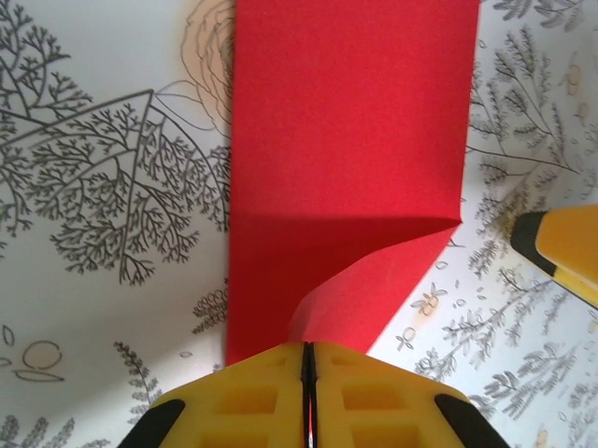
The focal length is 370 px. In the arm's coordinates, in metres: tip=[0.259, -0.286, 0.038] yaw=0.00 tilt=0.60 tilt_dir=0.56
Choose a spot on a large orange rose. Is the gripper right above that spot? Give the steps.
Large orange rose: pixel (208, 42)
Spot straight below the gripper: (274, 328)
Offset right in the image ≈ -0.015 m
Offset up in the image ≈ 0.080 m
Image right, in the arm's axes = (cos(yaw), sin(yaw)) = (cos(0.00), sin(0.00)) = (1.000, 0.000)
Image up, in the arm's axes = (-sin(yaw), cos(yaw)) = (0.000, 1.000)
Move = offset right · image right + offset up · image up = -0.015 · (1.000, 0.000) + 0.080 · (0.000, 1.000) = (-0.015, 0.080) m
New position = tip + move = (0.259, -0.286) + (-0.015, 0.080) = (0.244, -0.206) m
Distance to move = √((-0.015)² + 0.080²) = 0.081 m
Lined up (within 0.02 m)? 0.081 ≥ 0.02, so no
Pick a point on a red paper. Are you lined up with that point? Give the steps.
Red paper: pixel (351, 97)
Spot straight below the gripper: (274, 328)
Offset right in the image ≈ 0.029 m
Offset up in the image ≈ 0.070 m
Image right, in the arm's axes = (cos(yaw), sin(yaw)) = (cos(0.00), sin(0.00)) = (1.000, 0.000)
Image up, in the arm's axes = (-sin(yaw), cos(yaw)) = (0.000, 1.000)
Move = offset right · image right + offset up · image up = 0.029 · (1.000, 0.000) + 0.070 · (0.000, 1.000) = (0.029, 0.070) m
New position = tip + move = (0.259, -0.286) + (0.029, 0.070) = (0.288, -0.216) m
Distance to move = √(0.029² + 0.070²) = 0.076 m
Lined up (within 0.02 m)? 0.076 ≥ 0.02, so no
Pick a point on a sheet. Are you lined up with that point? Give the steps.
Sheet: pixel (115, 88)
Spot straight below the gripper: (274, 328)
Offset right in the image ≈ -0.038 m
Offset up in the image ≈ 0.067 m
Image right, in the arm's axes = (cos(yaw), sin(yaw)) = (cos(0.00), sin(0.00)) = (1.000, 0.000)
Image up, in the arm's axes = (-sin(yaw), cos(yaw)) = (0.000, 1.000)
Move = offset right · image right + offset up · image up = -0.038 · (1.000, 0.000) + 0.067 · (0.000, 1.000) = (-0.038, 0.067) m
New position = tip + move = (0.259, -0.286) + (-0.038, 0.067) = (0.221, -0.219) m
Distance to move = √((-0.038)² + 0.067²) = 0.077 m
Lined up (within 0.02 m)? 0.077 ≥ 0.02, so no
